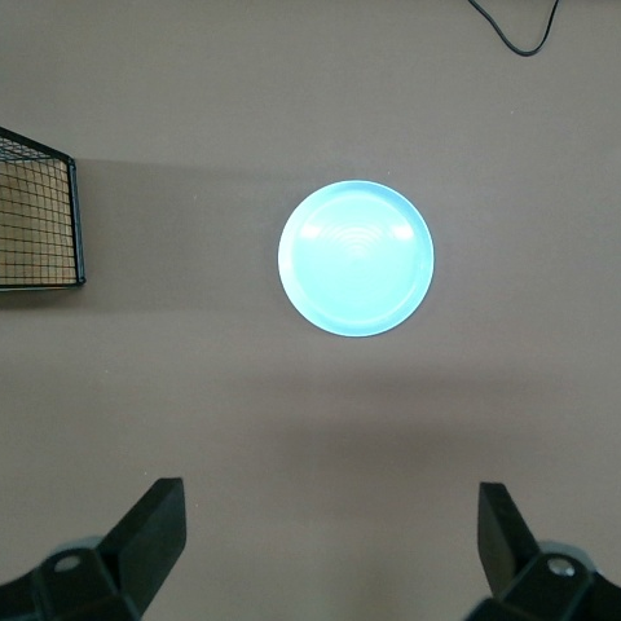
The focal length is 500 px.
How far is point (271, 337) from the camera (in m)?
0.617
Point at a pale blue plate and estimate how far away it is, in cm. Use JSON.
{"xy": [356, 258], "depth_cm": 60.7}
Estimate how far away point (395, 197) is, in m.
0.596
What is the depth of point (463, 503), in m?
0.627
